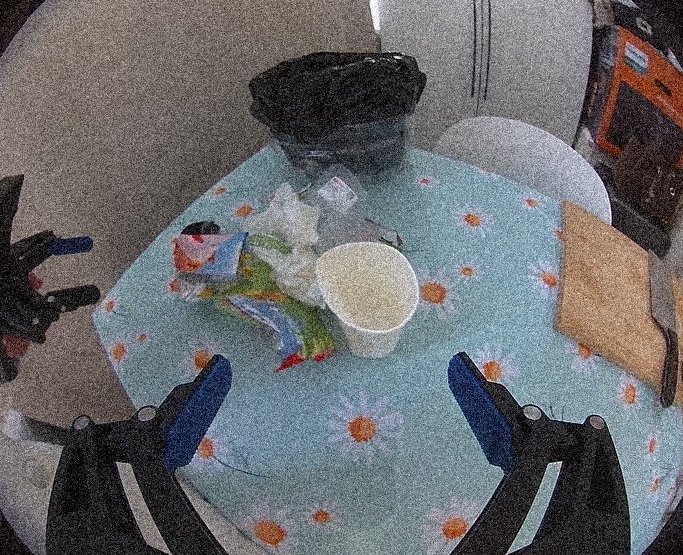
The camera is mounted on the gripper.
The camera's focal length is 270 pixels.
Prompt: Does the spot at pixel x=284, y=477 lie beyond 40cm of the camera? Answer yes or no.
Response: no

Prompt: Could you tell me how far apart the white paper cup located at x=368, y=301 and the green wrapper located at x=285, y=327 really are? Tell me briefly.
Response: That's roughly 7.1cm.

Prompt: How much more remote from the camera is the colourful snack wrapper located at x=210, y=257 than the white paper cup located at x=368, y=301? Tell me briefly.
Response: The colourful snack wrapper located at x=210, y=257 sits 4.0cm further back.

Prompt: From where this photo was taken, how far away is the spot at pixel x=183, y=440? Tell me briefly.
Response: Roughly 6.3cm.

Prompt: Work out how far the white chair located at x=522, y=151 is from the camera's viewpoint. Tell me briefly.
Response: Around 39.4cm.

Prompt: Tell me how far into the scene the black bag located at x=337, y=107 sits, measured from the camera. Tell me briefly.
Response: It's 25.2cm away.

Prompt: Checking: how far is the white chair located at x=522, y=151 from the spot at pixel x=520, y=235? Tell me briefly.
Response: I get 23.3cm.

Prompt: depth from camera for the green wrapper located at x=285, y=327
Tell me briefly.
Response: 18.9cm, roughly.

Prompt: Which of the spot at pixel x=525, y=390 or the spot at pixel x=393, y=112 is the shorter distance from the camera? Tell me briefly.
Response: The spot at pixel x=525, y=390, by the look of it.

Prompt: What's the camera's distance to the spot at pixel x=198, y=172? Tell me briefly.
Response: Roughly 61.5cm.

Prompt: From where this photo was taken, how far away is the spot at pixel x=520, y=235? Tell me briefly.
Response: Approximately 30.7cm.

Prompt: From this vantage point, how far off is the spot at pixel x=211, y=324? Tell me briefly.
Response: Maybe 28.6cm.

